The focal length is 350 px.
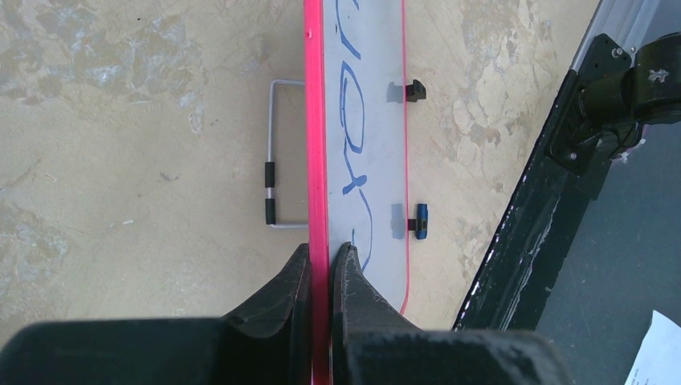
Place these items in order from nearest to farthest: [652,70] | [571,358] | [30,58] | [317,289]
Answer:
[317,289] → [30,58] → [652,70] → [571,358]

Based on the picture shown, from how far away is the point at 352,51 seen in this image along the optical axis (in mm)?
164

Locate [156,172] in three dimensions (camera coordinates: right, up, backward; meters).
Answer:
(-0.180, 0.022, -0.326)

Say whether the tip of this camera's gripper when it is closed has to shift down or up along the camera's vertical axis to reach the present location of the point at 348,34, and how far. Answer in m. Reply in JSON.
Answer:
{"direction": "up", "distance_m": 0.100}

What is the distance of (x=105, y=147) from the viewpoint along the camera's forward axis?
1.029 feet

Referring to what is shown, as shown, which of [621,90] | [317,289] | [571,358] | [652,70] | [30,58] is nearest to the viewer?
[317,289]

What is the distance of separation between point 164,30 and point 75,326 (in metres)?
0.37

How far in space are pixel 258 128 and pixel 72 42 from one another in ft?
0.58

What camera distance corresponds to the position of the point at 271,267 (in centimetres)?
35.8

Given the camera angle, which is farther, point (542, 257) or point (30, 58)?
point (542, 257)

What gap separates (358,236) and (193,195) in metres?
0.23

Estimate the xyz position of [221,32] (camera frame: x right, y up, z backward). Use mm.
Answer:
(-125, 163, -343)

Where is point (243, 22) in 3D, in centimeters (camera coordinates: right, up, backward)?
(-10.4, 17.6, -34.9)

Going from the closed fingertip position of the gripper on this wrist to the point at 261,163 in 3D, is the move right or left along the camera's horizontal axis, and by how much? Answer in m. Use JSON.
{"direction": "left", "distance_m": 0.079}

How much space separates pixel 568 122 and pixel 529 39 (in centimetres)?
12.3

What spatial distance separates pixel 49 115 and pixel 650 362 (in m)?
0.82

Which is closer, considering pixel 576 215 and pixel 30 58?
pixel 30 58

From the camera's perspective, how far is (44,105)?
30.0cm

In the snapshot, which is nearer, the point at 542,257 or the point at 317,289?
the point at 317,289

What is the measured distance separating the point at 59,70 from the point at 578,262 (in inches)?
25.06

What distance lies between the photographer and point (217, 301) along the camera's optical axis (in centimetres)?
34.3

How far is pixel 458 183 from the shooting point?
1.394ft

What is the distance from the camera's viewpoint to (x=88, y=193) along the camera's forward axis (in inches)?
12.20

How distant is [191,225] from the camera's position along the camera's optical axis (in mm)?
335

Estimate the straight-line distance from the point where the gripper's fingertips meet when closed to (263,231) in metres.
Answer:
0.22

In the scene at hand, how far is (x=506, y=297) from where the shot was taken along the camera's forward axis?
17.31 inches

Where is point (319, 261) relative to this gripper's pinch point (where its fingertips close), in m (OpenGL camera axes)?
(-0.001, 0.002, 0.031)
